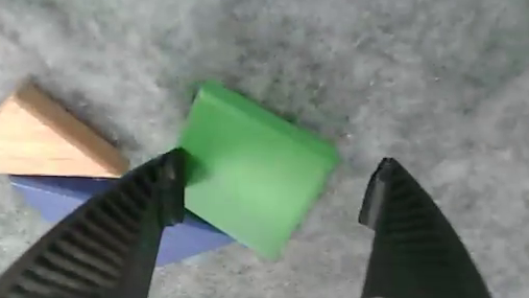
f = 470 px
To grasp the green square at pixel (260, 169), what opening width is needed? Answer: 3.4 cm
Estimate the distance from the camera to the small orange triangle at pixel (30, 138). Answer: 11.2 cm
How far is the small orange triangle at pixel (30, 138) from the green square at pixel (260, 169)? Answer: 5.4 cm
